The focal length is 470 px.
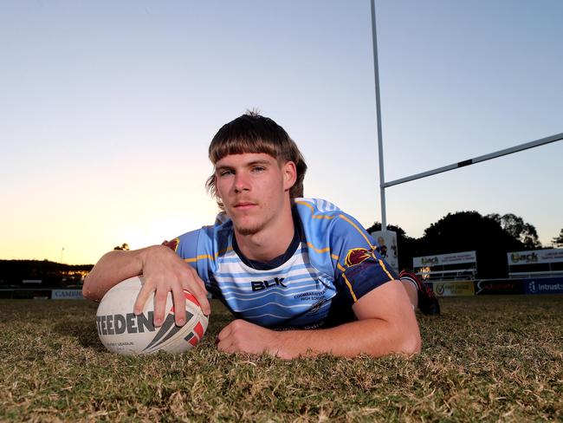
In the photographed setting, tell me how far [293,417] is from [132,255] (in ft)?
5.62

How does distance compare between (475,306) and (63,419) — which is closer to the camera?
(63,419)

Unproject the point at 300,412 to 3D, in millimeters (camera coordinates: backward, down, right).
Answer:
(-1463, 622, 58)

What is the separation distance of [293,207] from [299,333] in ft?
3.11

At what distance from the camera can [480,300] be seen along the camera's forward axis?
1481 cm

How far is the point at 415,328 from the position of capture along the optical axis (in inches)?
98.9

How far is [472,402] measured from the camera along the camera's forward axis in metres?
1.56

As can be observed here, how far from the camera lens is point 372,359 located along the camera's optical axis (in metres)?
2.27

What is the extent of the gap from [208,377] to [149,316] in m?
0.81

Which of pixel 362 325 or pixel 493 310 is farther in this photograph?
pixel 493 310

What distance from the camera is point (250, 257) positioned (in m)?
2.94

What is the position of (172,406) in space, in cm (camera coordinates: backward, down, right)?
(-143, 59, -33)

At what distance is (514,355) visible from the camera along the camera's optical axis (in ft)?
8.97

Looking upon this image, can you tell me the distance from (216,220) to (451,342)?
6.23ft

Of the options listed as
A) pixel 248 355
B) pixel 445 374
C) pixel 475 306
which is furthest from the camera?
pixel 475 306

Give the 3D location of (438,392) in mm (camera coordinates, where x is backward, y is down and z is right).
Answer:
(-1678, 643, 559)

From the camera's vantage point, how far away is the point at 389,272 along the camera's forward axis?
2.60m

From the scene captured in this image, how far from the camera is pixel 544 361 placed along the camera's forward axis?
2488 millimetres

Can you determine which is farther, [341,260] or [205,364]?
[341,260]

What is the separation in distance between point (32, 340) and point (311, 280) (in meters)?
2.23

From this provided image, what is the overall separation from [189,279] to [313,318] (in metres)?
1.00

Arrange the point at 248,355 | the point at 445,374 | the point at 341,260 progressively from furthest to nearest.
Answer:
the point at 341,260 → the point at 248,355 → the point at 445,374

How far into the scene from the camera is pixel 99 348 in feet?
10.3
